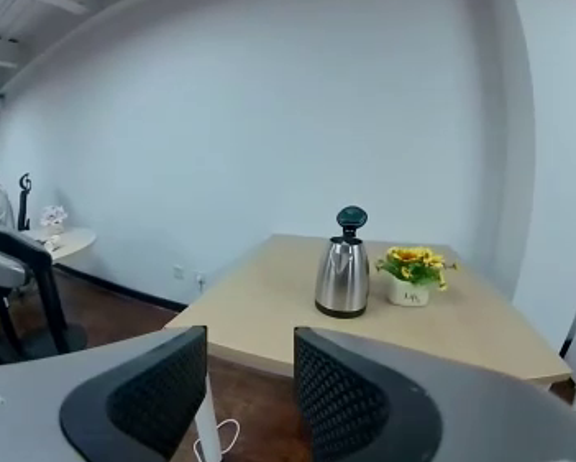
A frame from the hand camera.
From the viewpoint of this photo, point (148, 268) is 1.86 m away.
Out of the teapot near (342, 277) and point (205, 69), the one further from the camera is point (205, 69).
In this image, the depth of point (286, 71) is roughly 1.26 m.
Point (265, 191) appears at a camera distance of 1.47 m.
